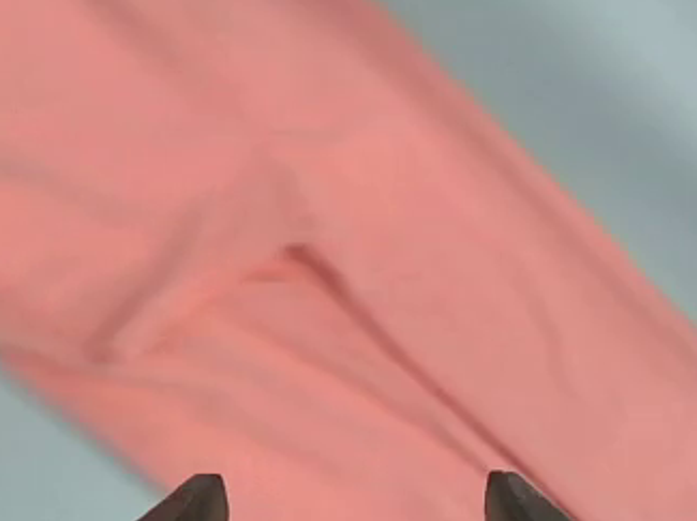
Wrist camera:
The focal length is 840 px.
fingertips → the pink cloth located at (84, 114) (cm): 22
